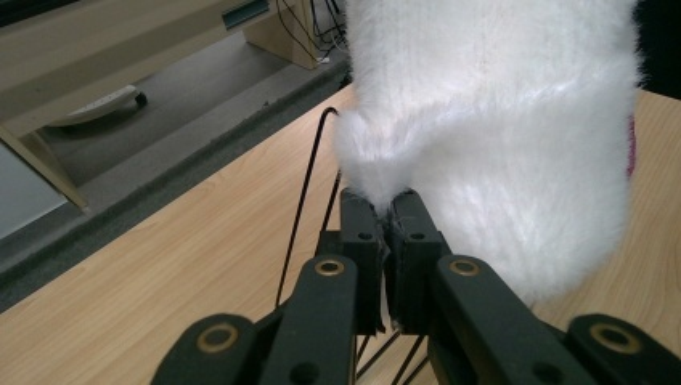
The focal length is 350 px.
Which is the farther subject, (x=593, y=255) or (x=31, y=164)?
(x=31, y=164)

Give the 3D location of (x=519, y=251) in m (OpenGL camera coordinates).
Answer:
(0.059, -0.019, -0.115)

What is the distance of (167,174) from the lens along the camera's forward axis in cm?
135.0

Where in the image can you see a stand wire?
(309, 180)

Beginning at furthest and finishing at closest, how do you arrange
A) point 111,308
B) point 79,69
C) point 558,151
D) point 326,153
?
point 79,69
point 326,153
point 111,308
point 558,151

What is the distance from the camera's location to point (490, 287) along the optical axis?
6.4 cm

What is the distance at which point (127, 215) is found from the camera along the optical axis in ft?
4.13

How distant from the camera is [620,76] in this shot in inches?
4.26

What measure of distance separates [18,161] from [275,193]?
3.623ft

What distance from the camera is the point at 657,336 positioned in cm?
28.2

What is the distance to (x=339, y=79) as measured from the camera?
1716 millimetres

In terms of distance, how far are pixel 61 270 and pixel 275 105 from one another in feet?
3.27

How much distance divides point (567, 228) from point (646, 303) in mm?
274

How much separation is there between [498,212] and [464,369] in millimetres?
65

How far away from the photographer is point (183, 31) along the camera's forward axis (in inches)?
48.37

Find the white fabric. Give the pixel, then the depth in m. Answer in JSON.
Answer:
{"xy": [498, 121], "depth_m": 0.108}

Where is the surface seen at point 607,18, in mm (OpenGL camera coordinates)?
(81, 53, -105)

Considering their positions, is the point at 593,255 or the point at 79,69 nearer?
the point at 593,255

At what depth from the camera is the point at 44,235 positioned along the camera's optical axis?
118.3 cm
